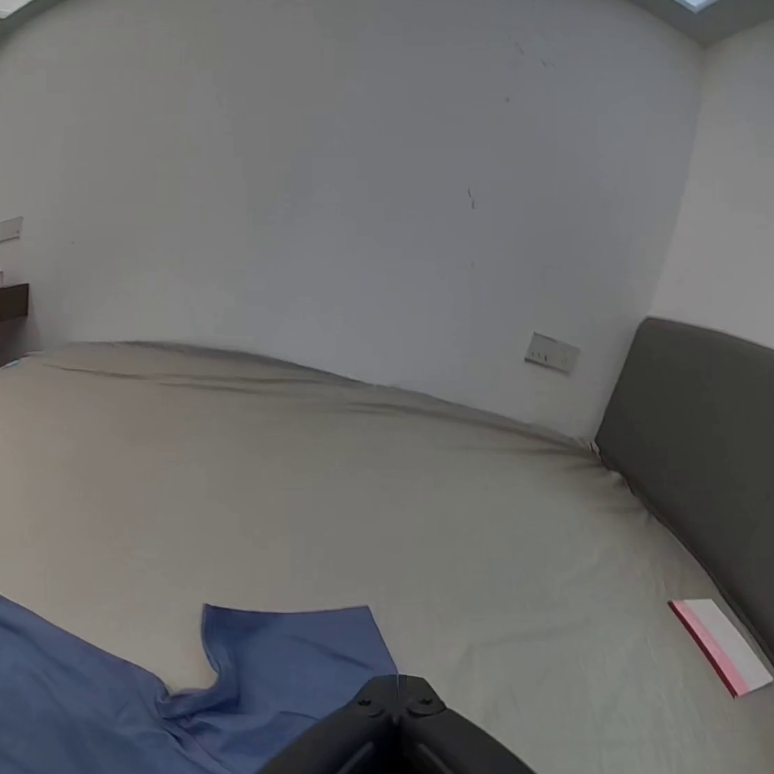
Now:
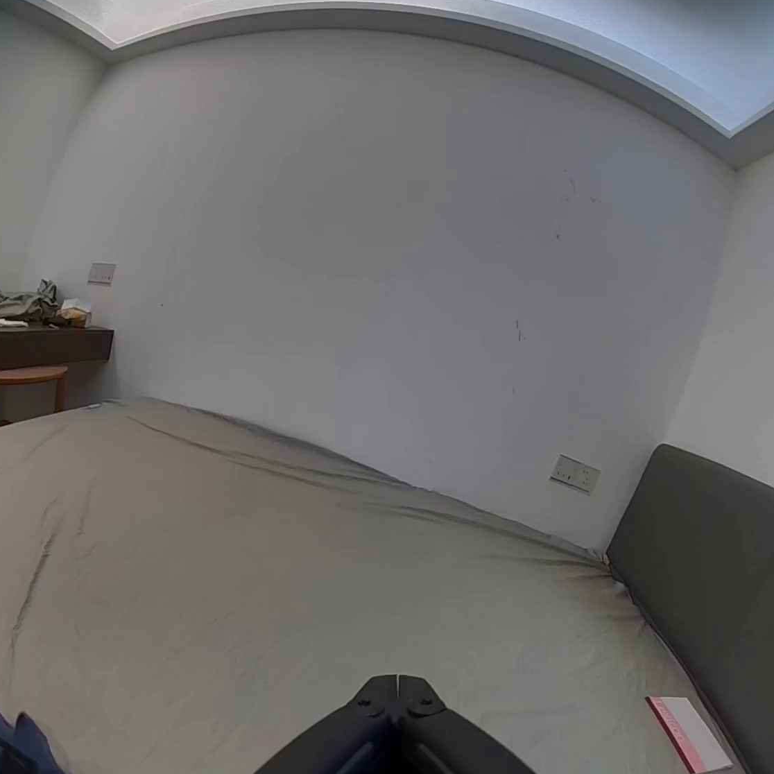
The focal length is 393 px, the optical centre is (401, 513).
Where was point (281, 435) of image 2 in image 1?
[214, 351]
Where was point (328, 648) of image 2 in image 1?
[250, 579]
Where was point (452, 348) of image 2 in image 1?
[395, 225]
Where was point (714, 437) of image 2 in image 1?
[707, 305]
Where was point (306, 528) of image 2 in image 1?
[234, 437]
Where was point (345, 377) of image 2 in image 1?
[277, 274]
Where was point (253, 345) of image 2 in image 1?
[172, 260]
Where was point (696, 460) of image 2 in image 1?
[690, 330]
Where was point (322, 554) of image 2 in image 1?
[251, 464]
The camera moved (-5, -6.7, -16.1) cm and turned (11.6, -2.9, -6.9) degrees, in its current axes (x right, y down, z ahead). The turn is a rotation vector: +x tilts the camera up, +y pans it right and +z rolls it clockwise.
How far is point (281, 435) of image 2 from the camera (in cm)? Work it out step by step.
Same point in image 1: (214, 351)
Lens distortion: too large to triangulate
Estimated depth ≈ 138.4 cm
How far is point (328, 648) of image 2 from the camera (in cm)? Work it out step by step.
Same point in image 1: (250, 579)
Lens distortion: too large to triangulate
Estimated depth ≈ 56.1 cm
